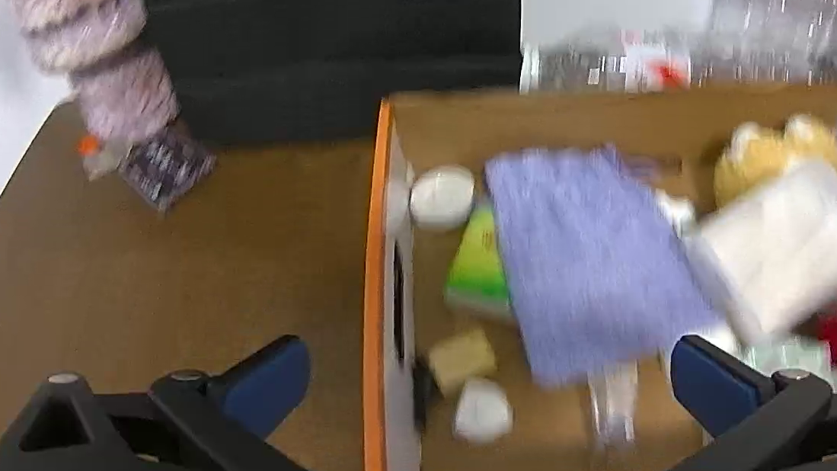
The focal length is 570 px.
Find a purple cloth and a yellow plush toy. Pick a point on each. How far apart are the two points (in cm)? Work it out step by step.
Purple cloth: pixel (602, 285), depth ~ 27.6 cm
Yellow plush toy: pixel (758, 154), depth ~ 29.9 cm
Difference in the image plane ~ 11.9 cm
Depth difference = 29.9 - 27.6 = 2.3 cm
Straight-line distance = sqrt(difference in the image plane**2 + depth difference**2) = sqrt(11.9**2 + 2.3**2) = 12.1 cm
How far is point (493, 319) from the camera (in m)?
0.299
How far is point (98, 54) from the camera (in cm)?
32.4
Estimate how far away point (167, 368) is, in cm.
28.0
